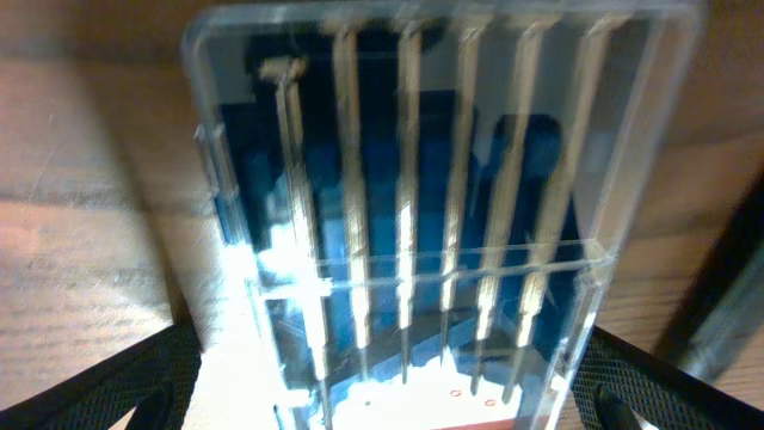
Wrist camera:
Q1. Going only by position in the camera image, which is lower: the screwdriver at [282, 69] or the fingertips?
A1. The fingertips.

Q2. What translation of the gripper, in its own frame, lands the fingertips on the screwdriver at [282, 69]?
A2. 1.6 cm to the left, 6.6 cm up and 0.4 cm back.

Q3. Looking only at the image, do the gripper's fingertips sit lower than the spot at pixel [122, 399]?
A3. No.

